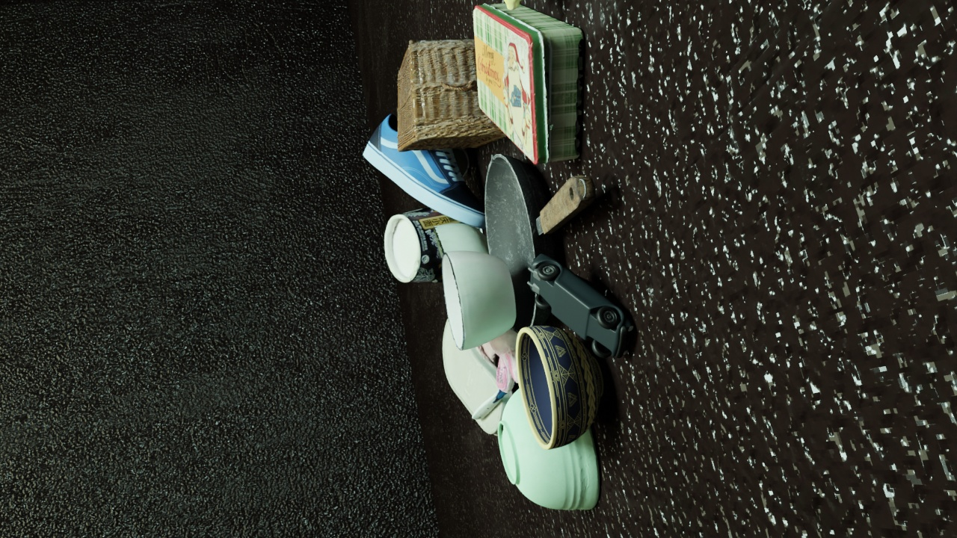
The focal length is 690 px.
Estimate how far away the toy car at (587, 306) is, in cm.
57.6
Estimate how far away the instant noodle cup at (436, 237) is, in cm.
105.7
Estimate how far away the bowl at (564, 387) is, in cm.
63.6
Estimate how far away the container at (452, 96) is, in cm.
86.7
